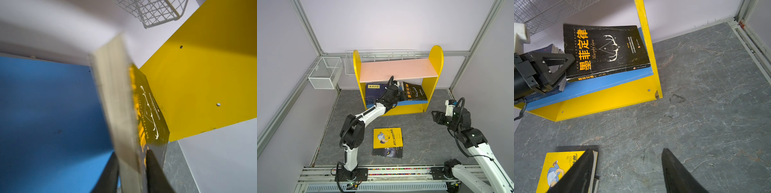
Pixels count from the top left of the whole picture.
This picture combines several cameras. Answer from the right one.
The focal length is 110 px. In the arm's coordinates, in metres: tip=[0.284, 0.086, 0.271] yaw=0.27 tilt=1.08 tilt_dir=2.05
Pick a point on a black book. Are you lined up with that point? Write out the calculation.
Black book: pixel (606, 50)
Where the gripper would land, going straight down: (660, 163)
Error right in the image ≈ -0.075 m
Error up in the image ≈ 0.238 m
Image right, in the arm's axes = (cos(yaw), sin(yaw)) = (cos(0.27), sin(0.27)) = (0.964, 0.267)
Image up, in the arm's axes = (-sin(yaw), cos(yaw)) = (-0.267, 0.964)
Move = error right * image right + error up * image up = -0.075 * (0.964, 0.267) + 0.238 * (-0.267, 0.964) = (-0.136, 0.209) m
New position = tip + move = (0.284, 0.086) + (-0.136, 0.209) = (0.148, 0.295) m
Distance to move = sqrt((-0.136)^2 + 0.209^2) = 0.249 m
Lined up (within 0.02 m)? 0.249 >= 0.02, so no
